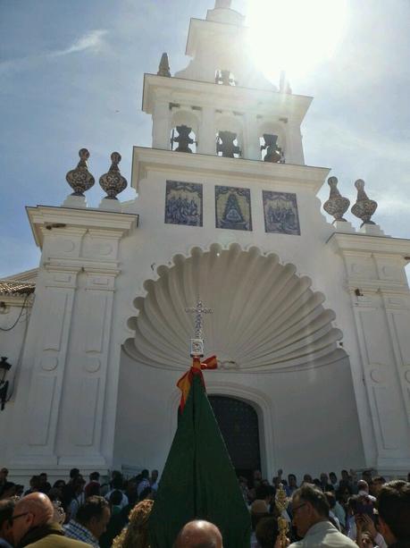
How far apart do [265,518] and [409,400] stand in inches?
293

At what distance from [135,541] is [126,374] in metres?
6.90

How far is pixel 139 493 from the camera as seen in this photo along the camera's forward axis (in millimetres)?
6230

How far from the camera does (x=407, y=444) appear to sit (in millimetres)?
8609

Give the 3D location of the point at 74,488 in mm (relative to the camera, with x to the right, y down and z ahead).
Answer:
(-1600, 2630, 5473)

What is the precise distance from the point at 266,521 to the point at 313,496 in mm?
438

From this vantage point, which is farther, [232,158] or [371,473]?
[232,158]

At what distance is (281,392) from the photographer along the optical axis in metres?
10.4

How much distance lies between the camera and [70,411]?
25.7 feet

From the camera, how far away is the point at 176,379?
400 inches

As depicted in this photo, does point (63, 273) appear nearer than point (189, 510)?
No

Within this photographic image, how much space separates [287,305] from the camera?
10.6 meters

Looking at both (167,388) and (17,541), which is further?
(167,388)

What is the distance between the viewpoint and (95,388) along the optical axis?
8.09 metres

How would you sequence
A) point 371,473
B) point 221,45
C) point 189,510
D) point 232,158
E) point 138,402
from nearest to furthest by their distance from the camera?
point 189,510
point 371,473
point 138,402
point 232,158
point 221,45

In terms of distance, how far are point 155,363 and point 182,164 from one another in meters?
4.84

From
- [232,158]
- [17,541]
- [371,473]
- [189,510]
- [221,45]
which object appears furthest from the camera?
[221,45]

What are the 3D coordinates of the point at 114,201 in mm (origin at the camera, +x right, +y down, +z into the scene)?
(-2070, -1660, 10234)

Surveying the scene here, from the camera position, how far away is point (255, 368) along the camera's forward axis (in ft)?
34.9

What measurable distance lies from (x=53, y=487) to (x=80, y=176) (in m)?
6.77

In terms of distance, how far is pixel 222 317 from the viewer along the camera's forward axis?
431 inches

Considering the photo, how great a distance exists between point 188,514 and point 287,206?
9.33 m

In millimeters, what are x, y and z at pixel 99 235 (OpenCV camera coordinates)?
(-2278, -830, 9641)
